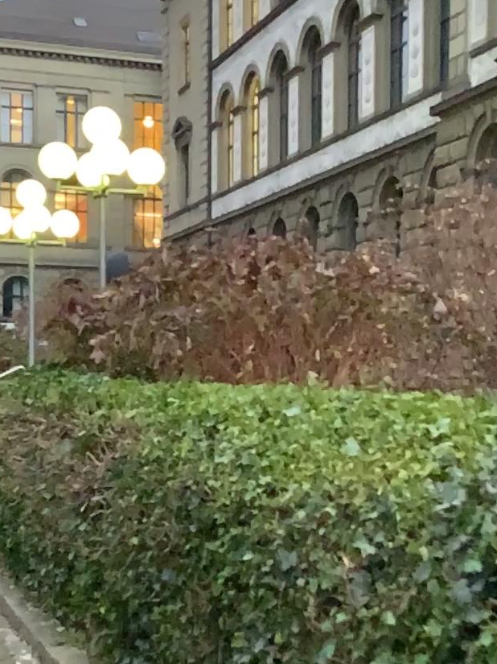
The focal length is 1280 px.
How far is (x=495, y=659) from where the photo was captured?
2.90 meters

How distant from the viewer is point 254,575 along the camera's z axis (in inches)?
173

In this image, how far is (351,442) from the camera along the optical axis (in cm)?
433

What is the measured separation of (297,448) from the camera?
4.63 m

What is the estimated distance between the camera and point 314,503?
13.4 feet
